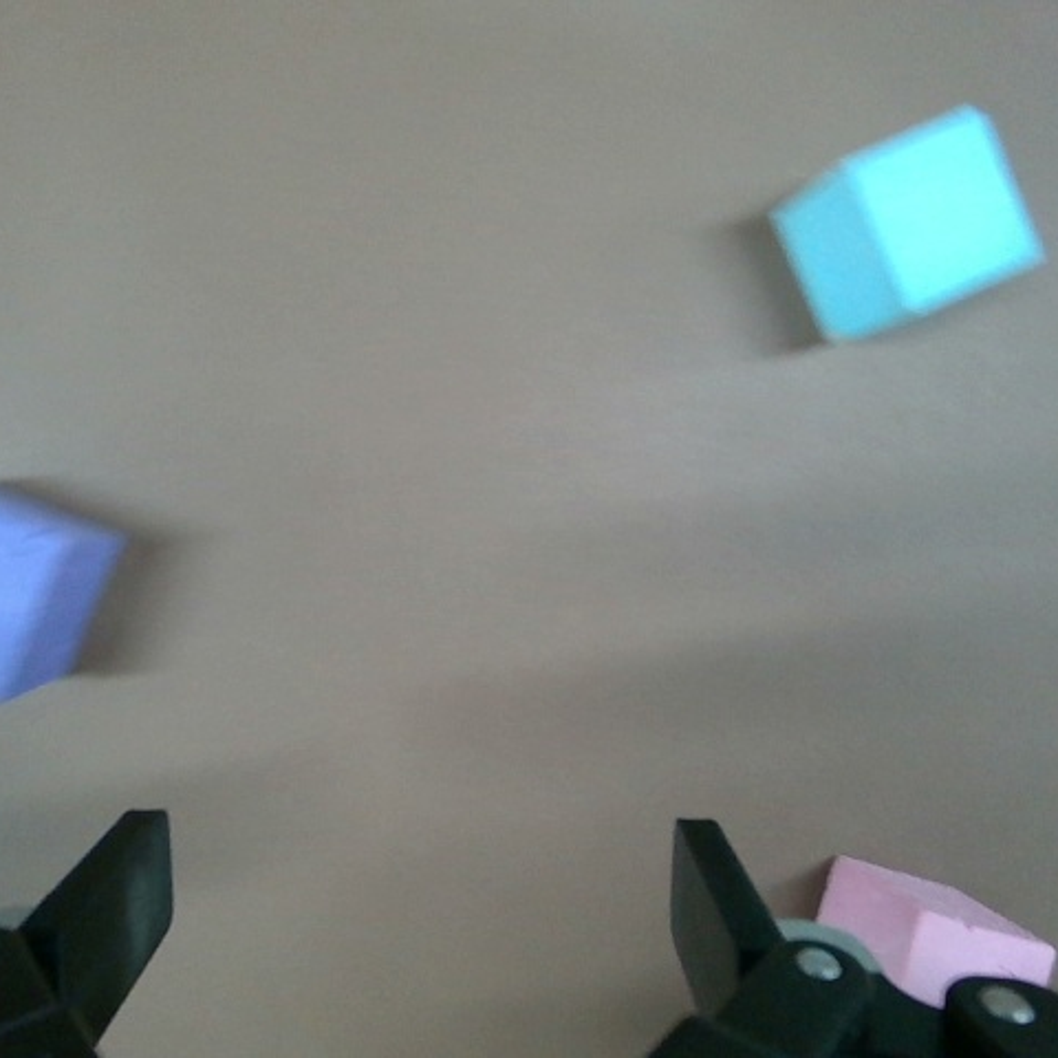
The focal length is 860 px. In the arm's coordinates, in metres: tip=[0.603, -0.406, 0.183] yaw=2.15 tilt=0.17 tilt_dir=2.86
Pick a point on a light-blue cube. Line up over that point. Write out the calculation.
Light-blue cube: at (918, 221)
Going straight down, the gripper lands at: (393, 700)
Gap right in the picture: about 0.188 m
Gap up in the picture: about 0.176 m
Picture right, in the arm's axes = (cos(yaw), sin(yaw)) = (cos(2.15), sin(2.15)) = (-0.547, 0.837)
Picture up, in the arm's axes = (-sin(yaw), cos(yaw)) = (-0.837, -0.547)
Move = gap right * picture right + gap up * picture up = 0.188 * (-0.547, 0.837) + 0.176 * (-0.837, -0.547) = (-0.250, 0.061) m
New position = tip + move = (0.603, -0.406) + (-0.250, 0.061) = (0.353, -0.345) m
Length of the move = sqrt((-0.250)^2 + 0.061^2) = 0.257 m
Lined up to begin with (within 0.02 m)? 0.257 >= 0.02, so no
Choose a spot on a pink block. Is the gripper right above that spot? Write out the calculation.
Pink block: at (933, 937)
Going straight down, the gripper lands at: (393, 700)
Gap right in the picture: about 0.201 m
Gap up in the picture: about -0.089 m
Picture right, in the arm's axes = (cos(yaw), sin(yaw)) = (cos(2.15), sin(2.15)) = (-0.547, 0.837)
Picture up, in the arm's axes = (-sin(yaw), cos(yaw)) = (-0.837, -0.547)
Move = gap right * picture right + gap up * picture up = 0.201 * (-0.547, 0.837) + (-0.089) * (-0.837, -0.547) = (-0.035, 0.217) m
New position = tip + move = (0.603, -0.406) + (-0.035, 0.217) = (0.568, -0.189) m
Length of the move = sqrt((-0.035)^2 + 0.217^2) = 0.220 m
Lined up (within 0.02 m)? 0.220 >= 0.02, so no
